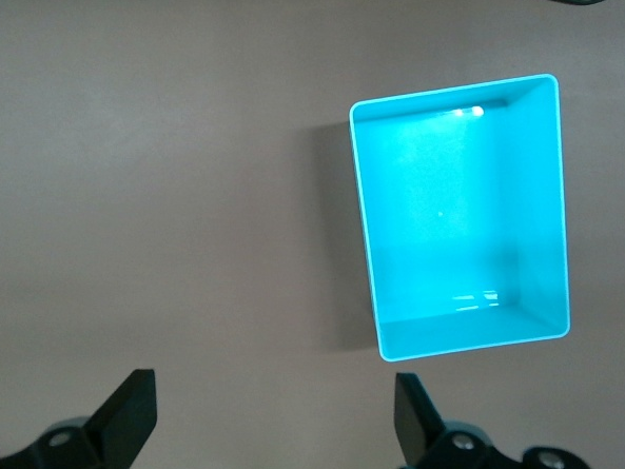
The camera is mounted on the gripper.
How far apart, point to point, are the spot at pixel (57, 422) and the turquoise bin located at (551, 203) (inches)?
about 31.1 in
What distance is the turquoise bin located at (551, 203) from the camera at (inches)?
about 20.4 in
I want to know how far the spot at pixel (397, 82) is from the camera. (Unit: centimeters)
about 56.1 cm
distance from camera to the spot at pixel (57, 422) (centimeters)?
about 63.3 cm
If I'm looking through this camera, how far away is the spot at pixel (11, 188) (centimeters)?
about 57.6 cm
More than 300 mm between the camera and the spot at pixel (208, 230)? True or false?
true
